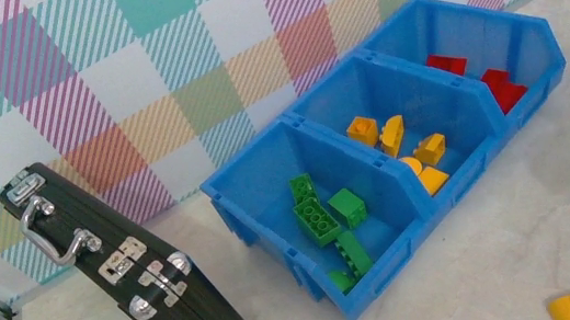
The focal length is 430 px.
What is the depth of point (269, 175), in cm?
61.2
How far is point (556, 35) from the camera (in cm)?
69.2
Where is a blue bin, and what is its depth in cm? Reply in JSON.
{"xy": [384, 81], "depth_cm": 61.0}
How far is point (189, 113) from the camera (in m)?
0.645
